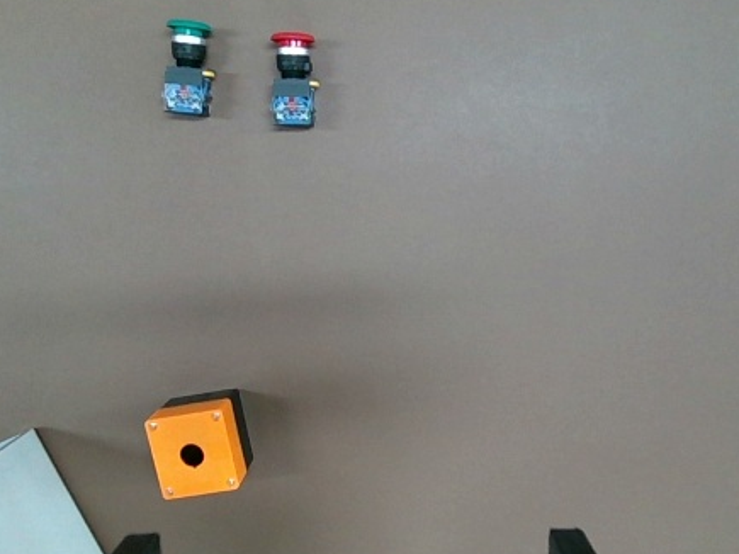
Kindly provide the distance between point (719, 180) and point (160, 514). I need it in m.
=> 0.640m
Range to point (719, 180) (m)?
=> 0.598m
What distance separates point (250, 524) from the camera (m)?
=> 0.672m
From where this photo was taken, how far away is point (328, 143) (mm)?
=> 613mm
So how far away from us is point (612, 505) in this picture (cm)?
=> 64.9cm
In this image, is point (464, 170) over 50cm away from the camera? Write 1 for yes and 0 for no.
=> 1
